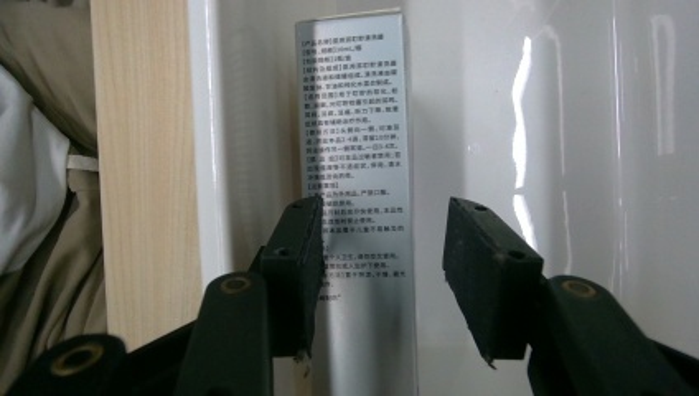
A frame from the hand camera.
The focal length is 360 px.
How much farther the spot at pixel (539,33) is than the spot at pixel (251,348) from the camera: 141 mm.
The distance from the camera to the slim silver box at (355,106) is 98 mm.
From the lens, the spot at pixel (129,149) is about 219 mm away.
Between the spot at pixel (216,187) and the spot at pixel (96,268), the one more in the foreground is the spot at pixel (216,187).
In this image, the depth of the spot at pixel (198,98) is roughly 79 mm.
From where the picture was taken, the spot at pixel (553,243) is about 196 mm away.
